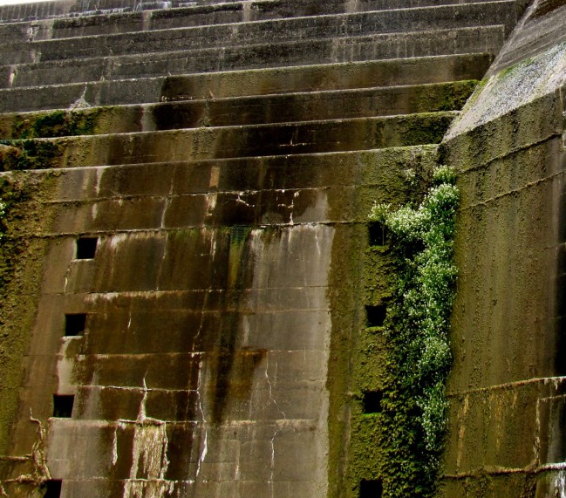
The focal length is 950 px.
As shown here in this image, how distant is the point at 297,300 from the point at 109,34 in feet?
22.5

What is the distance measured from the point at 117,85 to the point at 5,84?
230 centimetres

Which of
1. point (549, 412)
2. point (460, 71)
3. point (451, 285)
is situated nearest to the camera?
point (549, 412)

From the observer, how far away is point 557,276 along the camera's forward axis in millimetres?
8889

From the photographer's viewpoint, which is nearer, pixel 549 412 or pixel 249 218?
pixel 549 412

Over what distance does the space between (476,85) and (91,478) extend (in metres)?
6.62

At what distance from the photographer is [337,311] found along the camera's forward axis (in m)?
10.6

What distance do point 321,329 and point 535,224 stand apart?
2674mm

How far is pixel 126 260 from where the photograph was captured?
11619mm

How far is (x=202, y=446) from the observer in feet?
34.0

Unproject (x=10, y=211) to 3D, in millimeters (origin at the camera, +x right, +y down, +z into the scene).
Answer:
(-3564, -490, 12410)

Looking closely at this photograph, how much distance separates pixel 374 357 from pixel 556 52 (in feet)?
13.6

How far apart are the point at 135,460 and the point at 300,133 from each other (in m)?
4.36

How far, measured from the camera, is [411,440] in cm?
980

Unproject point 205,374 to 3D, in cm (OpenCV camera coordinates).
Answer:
(-88, 142, 1070)

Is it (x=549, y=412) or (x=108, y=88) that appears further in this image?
(x=108, y=88)

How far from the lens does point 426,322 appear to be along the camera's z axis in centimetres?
1009

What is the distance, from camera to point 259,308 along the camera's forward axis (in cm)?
1086

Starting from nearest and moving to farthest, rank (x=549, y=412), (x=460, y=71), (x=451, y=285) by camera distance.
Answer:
(x=549, y=412) → (x=451, y=285) → (x=460, y=71)

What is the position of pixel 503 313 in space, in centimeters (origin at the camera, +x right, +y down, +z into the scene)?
(221, 64, 942)

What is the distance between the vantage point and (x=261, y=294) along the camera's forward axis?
1091 cm

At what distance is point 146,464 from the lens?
34.3 feet

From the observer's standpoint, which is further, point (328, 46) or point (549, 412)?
point (328, 46)
